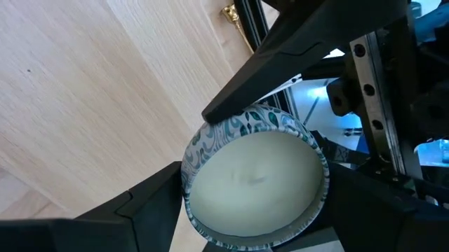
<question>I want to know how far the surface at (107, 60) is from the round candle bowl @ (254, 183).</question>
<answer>Approximately 12.8 cm.</answer>
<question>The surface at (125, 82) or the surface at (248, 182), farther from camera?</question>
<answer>The surface at (125, 82), I'd say.</answer>
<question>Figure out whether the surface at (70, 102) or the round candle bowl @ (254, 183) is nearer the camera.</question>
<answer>The nearer one is the round candle bowl @ (254, 183).</answer>
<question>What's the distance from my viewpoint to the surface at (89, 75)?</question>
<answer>14.5 cm, roughly.</answer>
